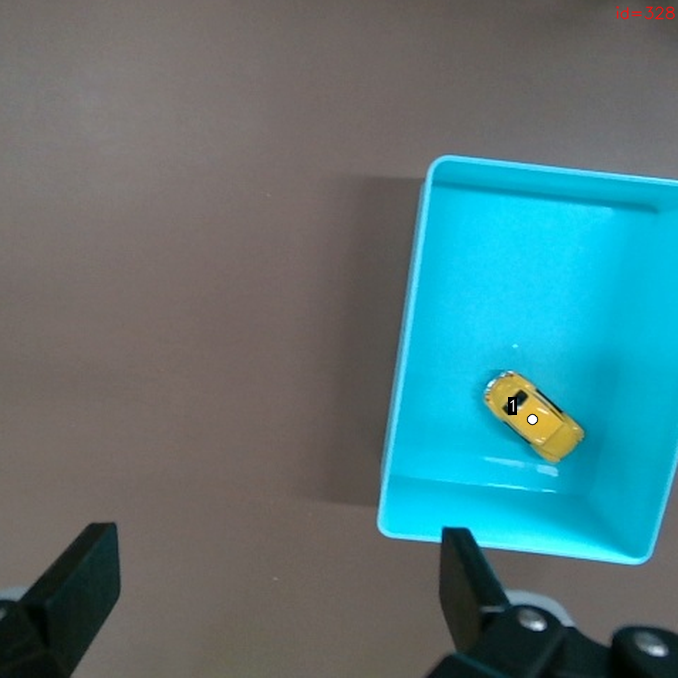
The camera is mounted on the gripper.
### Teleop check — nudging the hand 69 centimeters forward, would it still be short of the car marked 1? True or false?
False

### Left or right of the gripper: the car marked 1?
right

